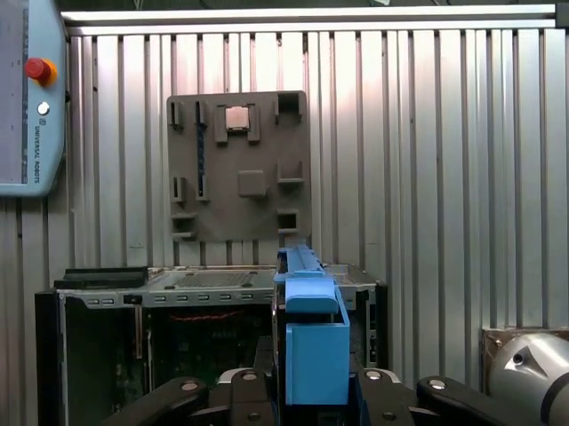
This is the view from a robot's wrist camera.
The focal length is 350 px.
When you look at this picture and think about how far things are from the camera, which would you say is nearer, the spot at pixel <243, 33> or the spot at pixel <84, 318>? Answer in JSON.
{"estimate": "spot at pixel <84, 318>"}

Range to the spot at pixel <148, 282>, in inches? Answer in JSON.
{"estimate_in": 16.0}

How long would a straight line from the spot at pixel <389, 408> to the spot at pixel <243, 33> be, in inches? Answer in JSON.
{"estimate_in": 21.9}

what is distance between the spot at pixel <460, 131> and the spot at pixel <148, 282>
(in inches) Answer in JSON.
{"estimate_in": 19.3}

